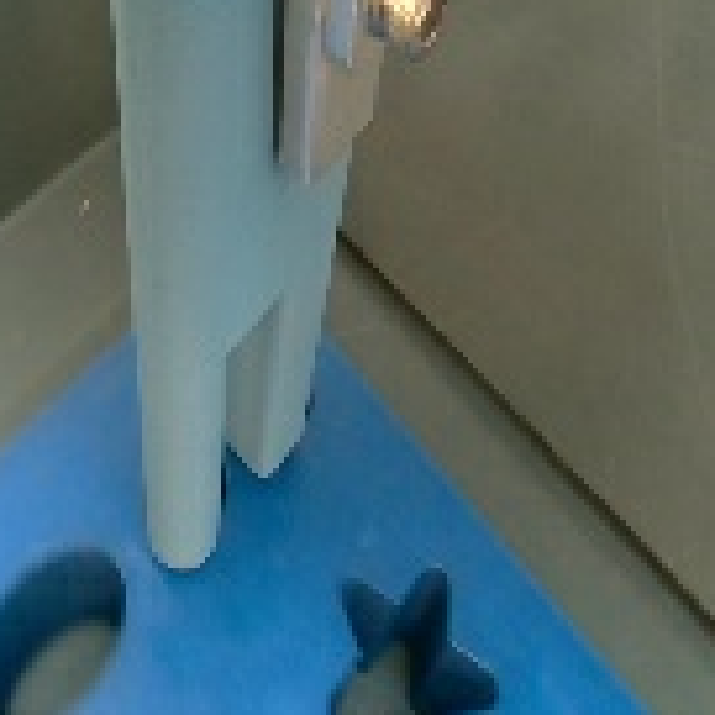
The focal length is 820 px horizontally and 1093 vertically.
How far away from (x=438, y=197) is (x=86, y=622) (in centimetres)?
17.9

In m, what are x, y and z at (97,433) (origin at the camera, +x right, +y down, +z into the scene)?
(-0.080, 0.018, 0.246)

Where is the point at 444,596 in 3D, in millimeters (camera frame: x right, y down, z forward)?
(24, 52, 251)

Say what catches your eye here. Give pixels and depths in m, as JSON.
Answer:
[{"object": "star", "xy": [407, 675], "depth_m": 0.285}]

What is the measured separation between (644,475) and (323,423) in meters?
0.121

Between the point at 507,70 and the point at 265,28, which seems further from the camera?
the point at 507,70

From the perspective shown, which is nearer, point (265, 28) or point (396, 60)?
point (265, 28)

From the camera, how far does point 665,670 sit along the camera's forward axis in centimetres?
30.6

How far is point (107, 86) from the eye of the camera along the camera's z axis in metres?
0.347

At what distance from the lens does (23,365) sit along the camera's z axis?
1.001ft

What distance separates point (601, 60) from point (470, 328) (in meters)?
0.088

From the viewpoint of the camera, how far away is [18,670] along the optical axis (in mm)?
251

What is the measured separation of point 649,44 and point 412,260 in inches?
4.07

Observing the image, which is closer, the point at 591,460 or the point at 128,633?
the point at 128,633

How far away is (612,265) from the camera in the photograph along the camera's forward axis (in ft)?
1.017

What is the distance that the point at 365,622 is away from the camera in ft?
0.847

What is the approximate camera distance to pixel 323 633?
236 millimetres

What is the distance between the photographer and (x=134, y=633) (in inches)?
8.87
